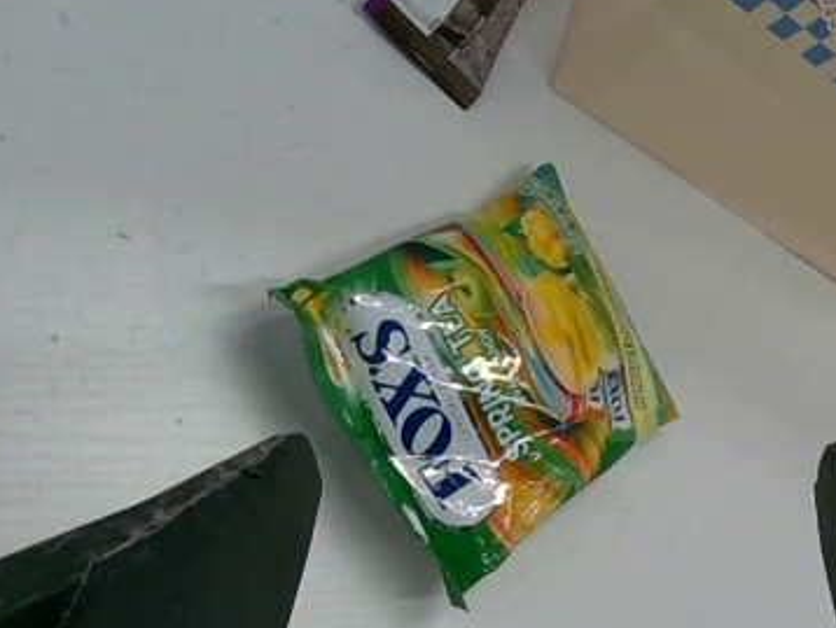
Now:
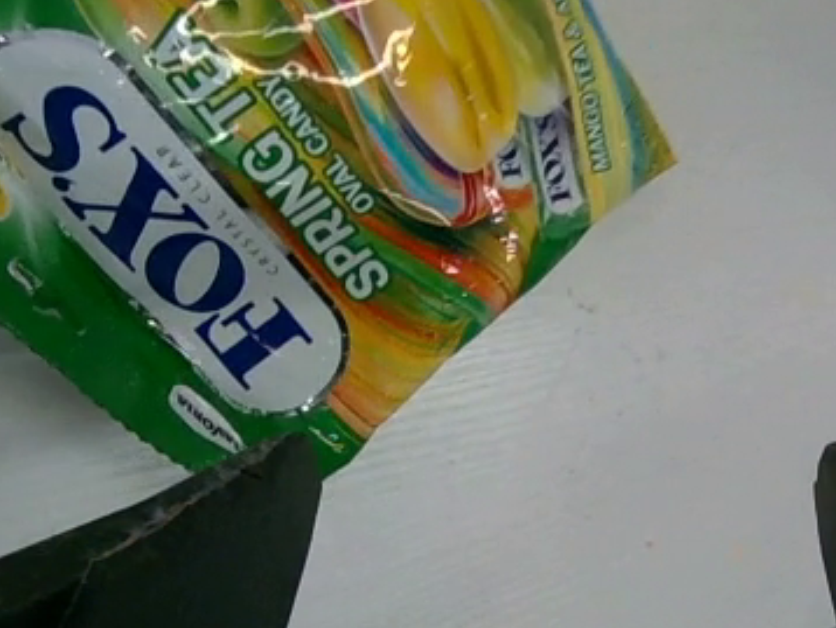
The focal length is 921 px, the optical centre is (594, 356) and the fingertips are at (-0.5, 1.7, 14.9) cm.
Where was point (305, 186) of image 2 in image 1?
[492, 388]
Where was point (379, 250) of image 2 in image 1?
[525, 432]
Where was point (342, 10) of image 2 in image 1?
[516, 301]
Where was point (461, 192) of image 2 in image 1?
[570, 404]
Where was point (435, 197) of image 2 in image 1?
[557, 404]
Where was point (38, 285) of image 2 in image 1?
[352, 426]
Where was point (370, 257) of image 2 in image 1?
[519, 436]
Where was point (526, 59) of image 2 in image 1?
[602, 340]
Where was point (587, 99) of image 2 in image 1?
[632, 366]
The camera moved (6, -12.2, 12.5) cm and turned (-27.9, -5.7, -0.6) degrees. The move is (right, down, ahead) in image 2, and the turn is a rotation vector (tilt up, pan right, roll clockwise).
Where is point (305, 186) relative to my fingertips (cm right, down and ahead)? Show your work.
Match in image 1: (492, 388)
Lens distortion: small
With the camera's turn undone = (492, 388) rotated by (27.9, 5.7, 0.6) degrees = (582, -91)
Parallax in x = 582 - 305 = 277 px
Pixels from centre = 582 - 594 = -12 px
Depth = (focal length * move right - pixels from centre * move ahead) / parallax = (921 * 6 - (-12) * 12.5) / 277 = (5526 - (-150)) / 277 = 5676 / 277 = 20.5 cm
Right of the camera = (x - centre x) * depth / focal length = (305 - 594) * 20.5 / 921 = -6.4 cm
Down from the camera = (y - centre y) * depth / focal length = (186 - 356) * 20.5 / 921 = -3.8 cm
From the fingertips = (right, down, depth) - fingertips = (-6.4, -3.8, 20.5) - (-0.5, 1.7, 14.9) = (-5.9, -5.5, 5.6) cm
Between the fingers? no
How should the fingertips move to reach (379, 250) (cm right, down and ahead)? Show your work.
Match in image 1: (525, 432)
Lens distortion: small
With the camera's turn undone = (525, 432) rotated by (27.9, 5.7, 0.6) degrees = (618, -39)
Parallax in y = -39 - 250 = -289 px
Pixels from centre = -39 - 356 = -395 px
Depth = (focal length * move down - pixels from centre * move ahead) / parallax = (921 * (-12.2) - (-395) * 12.5) / (-289) = (-11236.2 - (-4937.5)) / (-289) = -6298.7 / (-289) = 21.8 cm
Right of the camera = (x - centre x) * depth / focal length = (379 - 594) * 21.8 / 921 = -5.1 cm
Down from the camera = (y - centre y) * depth / focal length = (250 - 356) * 21.8 / 921 = -2.5 cm
From the fingertips = (right, down, depth) - fingertips = (-5.1, -2.5, 21.8) - (-0.5, 1.7, 14.9) = (-4.6, -4.2, 6.9) cm
Between the fingers? no
